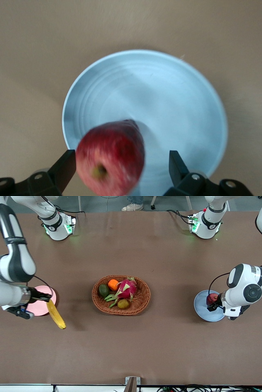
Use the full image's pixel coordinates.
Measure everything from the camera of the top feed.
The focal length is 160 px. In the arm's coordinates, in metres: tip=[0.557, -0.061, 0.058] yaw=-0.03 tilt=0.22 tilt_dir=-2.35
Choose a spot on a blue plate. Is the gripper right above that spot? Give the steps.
Blue plate: at (163, 102)
Spot straight below the gripper: (122, 159)
Gap right in the image ≈ 0.044 m
Gap up in the image ≈ 0.047 m
Image right, in the arm's axes = (cos(yaw), sin(yaw)) = (cos(-0.03), sin(-0.03)) = (1.000, -0.030)
Image up, in the arm's axes = (-sin(yaw), cos(yaw)) = (0.030, 1.000)
Move = gap right × image right + gap up × image up = 0.044 × (1.000, -0.030) + 0.047 × (0.030, 1.000) = (0.045, 0.046) m
Goal = tip + move = (0.557, -0.061) + (0.045, 0.046) = (0.602, -0.015) m
Length of the move = √(0.045² + 0.046²) = 0.064 m
Lined up (within 0.02 m)? 0.064 ≥ 0.02, so no
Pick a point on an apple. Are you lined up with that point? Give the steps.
Apple: at (111, 163)
Spot straight below the gripper: (122, 159)
Gap right in the image ≈ -0.006 m
Gap up in the image ≈ 0.008 m (measured parallel to the ground, though from here the point appears below the landing spot)
Image right, in the arm's axes = (cos(yaw), sin(yaw)) = (cos(-0.03), sin(-0.03)) = (1.000, -0.030)
Image up, in the arm's axes = (-sin(yaw), cos(yaw)) = (0.030, 1.000)
Move = gap right × image right + gap up × image up = -0.006 × (1.000, -0.030) + 0.008 × (0.030, 1.000) = (-0.006, 0.008) m
Goal = tip + move = (0.557, -0.061) + (-0.006, 0.008) = (0.551, -0.053) m
Length of the move = √((-0.006)² + 0.008²) = 0.010 m
Lined up (within 0.02 m)? 0.010 < 0.02, so yes
